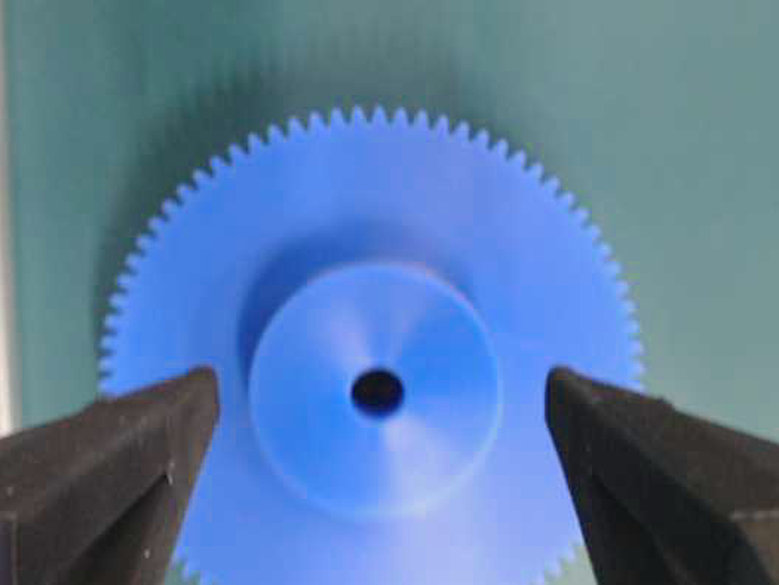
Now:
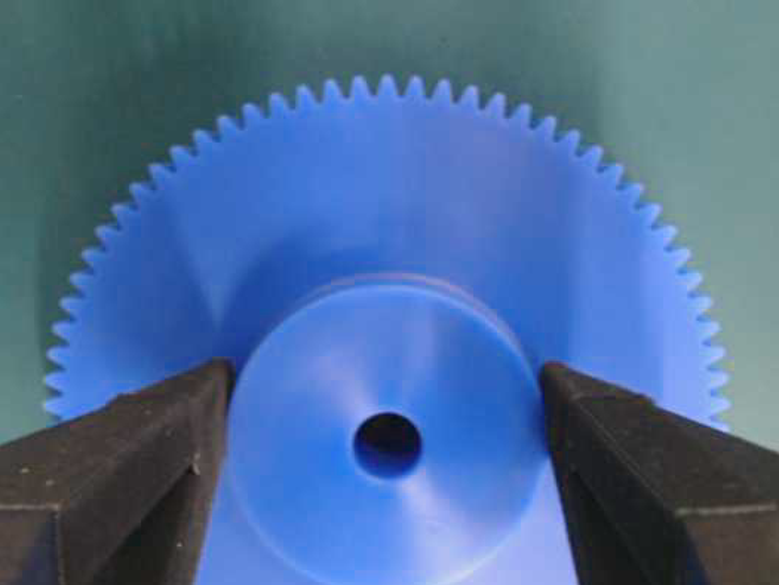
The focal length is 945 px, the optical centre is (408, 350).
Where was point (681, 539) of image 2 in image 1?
on the gripper
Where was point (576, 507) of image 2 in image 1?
on the gripper
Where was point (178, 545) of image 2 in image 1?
moved
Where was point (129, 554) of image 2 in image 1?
on the gripper
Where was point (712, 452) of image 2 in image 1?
on the gripper
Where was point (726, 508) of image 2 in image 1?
on the gripper
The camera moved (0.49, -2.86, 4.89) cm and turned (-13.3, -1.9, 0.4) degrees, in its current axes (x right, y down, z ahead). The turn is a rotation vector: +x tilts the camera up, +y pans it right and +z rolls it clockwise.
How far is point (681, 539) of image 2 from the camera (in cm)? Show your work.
Match in image 1: it moves with the camera, so can't triangulate
Depth ≈ 9.7 cm
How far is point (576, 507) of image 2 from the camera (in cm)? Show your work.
Match in image 1: it moves with the camera, so can't triangulate
Depth ≈ 14.7 cm
